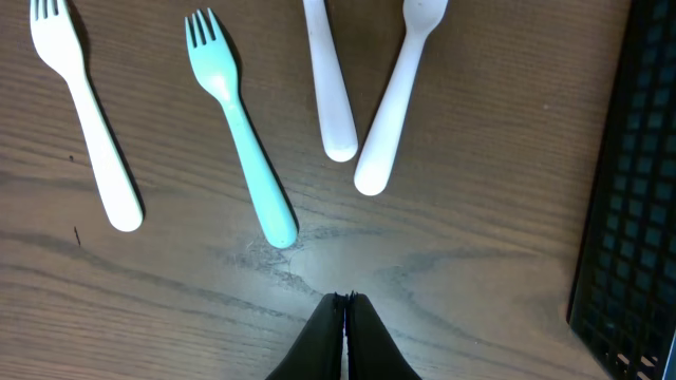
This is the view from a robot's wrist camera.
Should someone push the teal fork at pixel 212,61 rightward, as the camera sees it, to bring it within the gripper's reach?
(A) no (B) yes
(B) yes
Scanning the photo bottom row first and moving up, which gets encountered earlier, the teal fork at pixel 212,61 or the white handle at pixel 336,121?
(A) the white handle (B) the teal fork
(A) the white handle
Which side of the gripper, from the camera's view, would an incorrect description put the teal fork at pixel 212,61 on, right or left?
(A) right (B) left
(A) right
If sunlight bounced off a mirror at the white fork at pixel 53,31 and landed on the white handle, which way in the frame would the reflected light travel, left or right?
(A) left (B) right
(B) right
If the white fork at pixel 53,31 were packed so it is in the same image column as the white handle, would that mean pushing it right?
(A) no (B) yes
(B) yes
